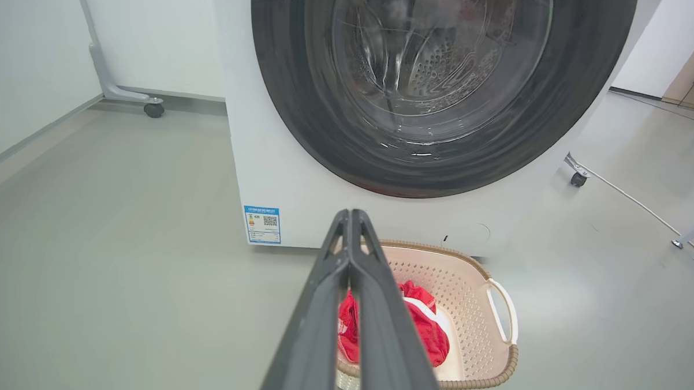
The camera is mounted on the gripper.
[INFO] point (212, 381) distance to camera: 42.9 cm
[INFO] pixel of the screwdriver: Not in view
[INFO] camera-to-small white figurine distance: Not in view
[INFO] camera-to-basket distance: 51.8 cm
